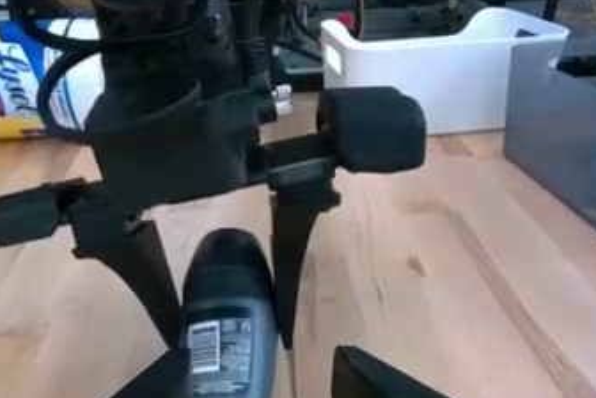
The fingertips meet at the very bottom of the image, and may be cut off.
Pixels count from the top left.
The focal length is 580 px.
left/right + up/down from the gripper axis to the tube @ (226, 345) 0.3 inches left; 2.1 inches down
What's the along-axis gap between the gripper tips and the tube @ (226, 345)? 4.7 inches
